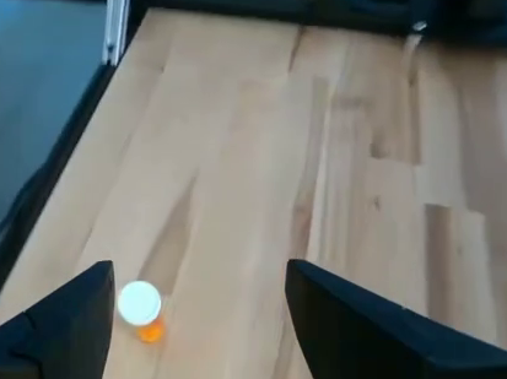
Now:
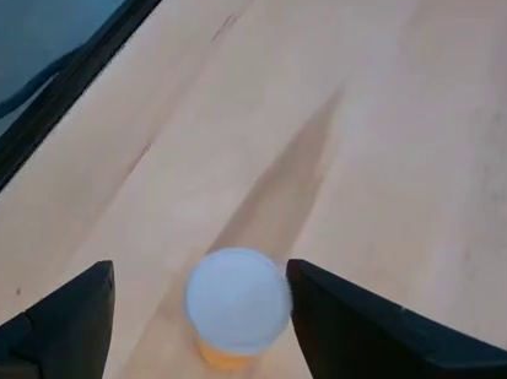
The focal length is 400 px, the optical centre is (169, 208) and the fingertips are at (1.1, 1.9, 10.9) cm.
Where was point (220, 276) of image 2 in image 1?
[132, 295]
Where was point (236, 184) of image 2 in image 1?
[143, 245]
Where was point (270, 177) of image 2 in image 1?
[161, 238]
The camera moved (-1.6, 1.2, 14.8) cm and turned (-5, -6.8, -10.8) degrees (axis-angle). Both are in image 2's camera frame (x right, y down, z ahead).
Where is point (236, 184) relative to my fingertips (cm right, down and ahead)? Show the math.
In image 1: (143, 245)
Lens distortion: small
With the camera's turn undone = (143, 245) rotated by (5, 6.8, 10.8) degrees = (187, 209)
Shift in x = 187 - 236 = -49 px
Pixels from centre = 187 - 169 = 18 px
Depth = (focal length · move right - pixels from centre · move ahead) / shift = (400 · (-1.6) - 18 · 14.8) / (-49) = (-640 - 266.4) / (-49) = -906.4 / (-49) = 18.5 cm
Right of the camera = (x - centre x) · depth / focal length = (236 - 169) · 18.5 / 400 = 3.1 cm
Down from the camera = (y - centre y) · depth / focal length = (184 - 208) · 18.5 / 400 = -1.1 cm
From the fingertips = (right, down, depth) - fingertips = (3.1, -1.1, 18.5) - (1.1, 1.9, 10.9) = (2.0, -3.0, 7.6) cm
Between the fingers? no
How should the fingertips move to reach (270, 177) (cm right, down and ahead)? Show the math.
In image 1: (161, 238)
Lens distortion: small
With the camera's turn undone = (161, 238) rotated by (5, 6.8, 10.8) degrees = (206, 206)
Shift in x = 206 - 270 = -64 px
Pixels from centre = 206 - 169 = 37 px
Depth = (focal length · move right - pixels from centre · move ahead) / shift = (400 · (-1.6) - 37 · 14.8) / (-64) = (-640 - 547.6) / (-64) = -1187.6 / (-64) = 18.6 cm
Right of the camera = (x - centre x) · depth / focal length = (270 - 169) · 18.6 / 400 = 4.7 cm
Down from the camera = (y - centre y) · depth / focal length = (177 - 208) · 18.6 / 400 = -1.4 cm
From the fingertips = (right, down, depth) - fingertips = (4.7, -1.4, 18.6) - (1.1, 1.9, 10.9) = (3.6, -3.3, 7.7) cm
Between the fingers? no
